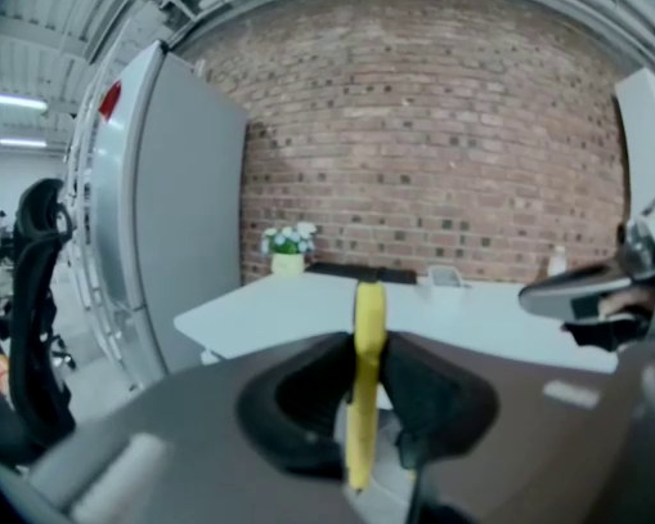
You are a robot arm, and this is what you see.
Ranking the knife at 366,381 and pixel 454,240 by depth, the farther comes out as pixel 454,240.
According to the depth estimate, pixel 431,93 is 54.6 cm from the camera.
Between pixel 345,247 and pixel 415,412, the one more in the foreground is pixel 415,412.
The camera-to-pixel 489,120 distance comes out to 49.1 cm.
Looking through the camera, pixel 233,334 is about 38.1 cm away.
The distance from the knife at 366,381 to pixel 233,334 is 35.9 cm.
